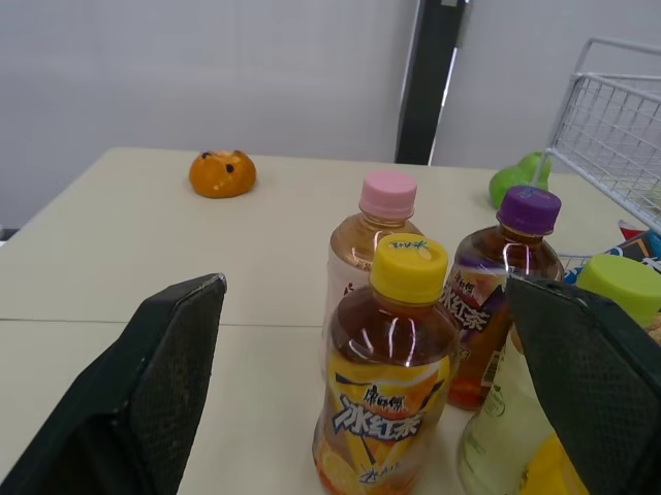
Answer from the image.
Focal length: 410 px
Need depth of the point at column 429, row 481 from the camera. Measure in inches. Its depth is about 9.3 inches.
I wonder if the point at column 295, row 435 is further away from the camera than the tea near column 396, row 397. Yes.
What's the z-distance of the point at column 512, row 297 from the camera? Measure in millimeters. Around 98 millimeters.
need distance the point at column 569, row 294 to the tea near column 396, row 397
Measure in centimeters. Close to 10.1 centimeters.
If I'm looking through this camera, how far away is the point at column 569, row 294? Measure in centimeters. That's 7.9 centimeters.
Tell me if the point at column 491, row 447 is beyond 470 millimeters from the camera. No.
